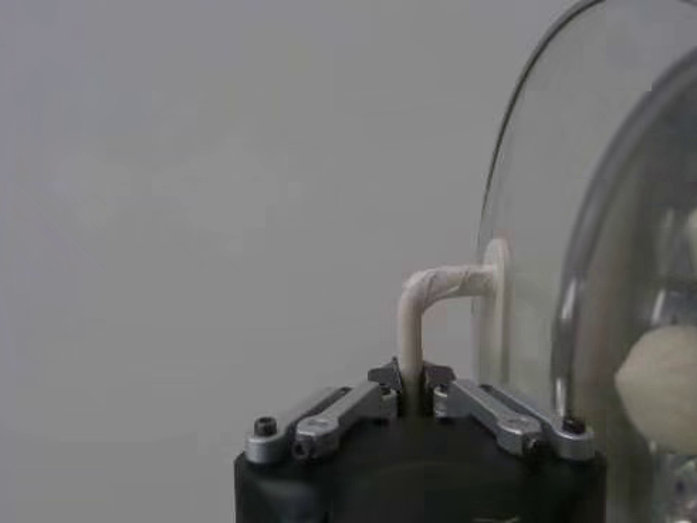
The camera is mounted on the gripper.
(1) what is distance of the spot at pixel column 166, row 388 to the camera
Use a full sentence.
Solution: Seen from the camera, the spot at pixel column 166, row 388 lies at a depth of 0.549 metres.
(2) What distance separates the spot at pixel column 410, row 201 from the camera? Use a full sentence.
Solution: The spot at pixel column 410, row 201 has a depth from the camera of 0.531 metres.
(3) What depth does the camera see the spot at pixel column 110, row 277 at? Use a full sentence.
Solution: The spot at pixel column 110, row 277 appears at a camera distance of 0.563 metres.
